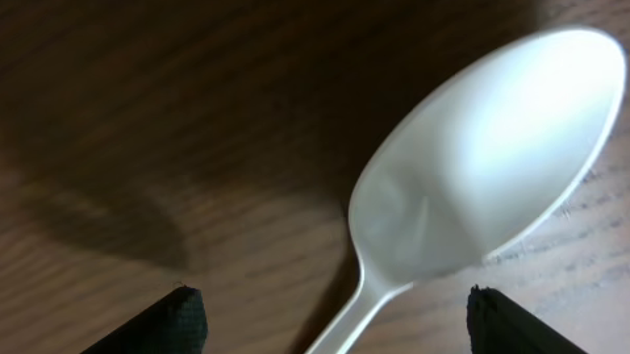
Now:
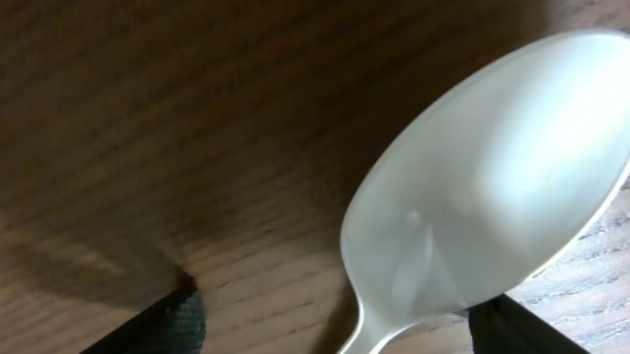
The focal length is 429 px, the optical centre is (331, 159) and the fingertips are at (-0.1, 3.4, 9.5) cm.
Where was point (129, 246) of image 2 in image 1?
[138, 200]
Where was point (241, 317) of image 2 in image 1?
[241, 274]
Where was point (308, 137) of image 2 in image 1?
[301, 96]
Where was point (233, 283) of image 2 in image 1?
[235, 238]
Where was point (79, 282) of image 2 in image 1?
[91, 235]
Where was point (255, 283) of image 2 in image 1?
[255, 238]
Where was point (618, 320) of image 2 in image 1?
[590, 277]
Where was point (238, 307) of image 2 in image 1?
[239, 263]
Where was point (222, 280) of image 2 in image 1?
[225, 236]
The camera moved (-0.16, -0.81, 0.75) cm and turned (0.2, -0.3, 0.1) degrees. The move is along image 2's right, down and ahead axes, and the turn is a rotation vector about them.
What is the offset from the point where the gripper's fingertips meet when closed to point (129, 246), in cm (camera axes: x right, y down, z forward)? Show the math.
In image 1: (138, 200)
Lens distortion: small
Without the rotation = (138, 200) rotated by (-0.2, 0.3, -0.1) degrees = (141, 202)
Parallax in y = 202 − 246 = -44 px
Pixels from centre = 202 − 159 = 43 px
Depth = (focal length × move down − pixels from centre × move ahead) ÷ parallax = (429 × (-0.81) − 43 × 0.75) ÷ (-44) = (-347.49 − 32.25) ÷ (-44) = -379.74 ÷ (-44) = 8.6 cm
Right of the camera = (x − centre x) × depth ÷ focal length = (129 − 331) × 8.6 ÷ 429 = -4.0 cm
Down from the camera = (y − centre y) × depth ÷ focal length = (246 − 159) × 8.6 ÷ 429 = 1.7 cm
From the fingertips = (right, down, depth) − fingertips = (-4.0, 1.7, 8.6) − (-0.1, 3.4, 9.5) = (-3.9, -1.7, -0.9) cm
Would closing now pinch that exact spot? no
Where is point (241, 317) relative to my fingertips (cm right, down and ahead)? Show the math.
In image 1: (241, 274)
Lens distortion: small
Without the rotation = (241, 274) rotated by (-0.2, 0.3, -0.1) degrees = (243, 276)
Parallax in y = 276 − 317 = -41 px
Pixels from centre = 276 − 159 = 117 px
Depth = (focal length × move down − pixels from centre × move ahead) ÷ parallax = (429 × (-0.81) − 117 × 0.75) ÷ (-41) = (-347.49 − 87.75) ÷ (-41) = -435.24 ÷ (-41) = 10.6 cm
Right of the camera = (x − centre x) × depth ÷ focal length = (241 − 331) × 10.6 ÷ 429 = -2.2 cm
Down from the camera = (y − centre y) × depth ÷ focal length = (317 − 159) × 10.6 ÷ 429 = 3.9 cm
From the fingertips = (right, down, depth) − fingertips = (-2.2, 3.9, 10.6) − (-0.1, 3.4, 9.5) = (-2.1, 0.5, 1.1) cm
Would closing now pinch that exact spot? maybe
